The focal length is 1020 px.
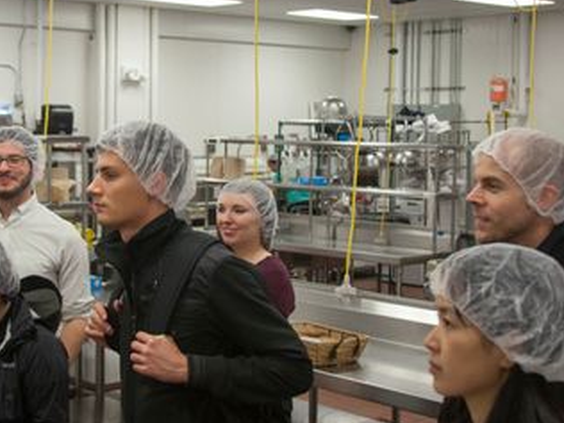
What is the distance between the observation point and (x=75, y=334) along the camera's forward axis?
2.73 meters

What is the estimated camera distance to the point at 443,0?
969 cm

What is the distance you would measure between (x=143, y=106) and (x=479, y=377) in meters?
9.36

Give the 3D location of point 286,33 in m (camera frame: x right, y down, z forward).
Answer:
(0.04, -2.09, 11.90)

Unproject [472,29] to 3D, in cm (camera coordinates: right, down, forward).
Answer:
(204, -198, 1134)

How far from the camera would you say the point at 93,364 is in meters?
4.88

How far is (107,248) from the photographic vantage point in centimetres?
207

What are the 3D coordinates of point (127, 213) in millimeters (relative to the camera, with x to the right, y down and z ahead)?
(-311, 4, 2032)

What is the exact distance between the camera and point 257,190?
343 cm

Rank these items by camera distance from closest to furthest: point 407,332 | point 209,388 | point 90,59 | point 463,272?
1. point 463,272
2. point 209,388
3. point 407,332
4. point 90,59

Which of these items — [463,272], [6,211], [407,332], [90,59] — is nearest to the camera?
[463,272]

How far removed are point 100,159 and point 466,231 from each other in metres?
5.48

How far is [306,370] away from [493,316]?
598 mm

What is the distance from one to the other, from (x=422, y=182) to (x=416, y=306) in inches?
180

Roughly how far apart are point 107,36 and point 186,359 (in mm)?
8626

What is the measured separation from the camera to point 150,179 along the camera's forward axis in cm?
204

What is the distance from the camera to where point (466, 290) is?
1.47m

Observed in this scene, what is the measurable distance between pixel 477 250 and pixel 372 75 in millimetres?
11028

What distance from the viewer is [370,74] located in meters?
12.4

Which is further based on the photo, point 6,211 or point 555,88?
point 555,88

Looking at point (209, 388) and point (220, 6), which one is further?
point (220, 6)

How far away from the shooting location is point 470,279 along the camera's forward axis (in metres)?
1.47

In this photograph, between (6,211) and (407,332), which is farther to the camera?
(407,332)
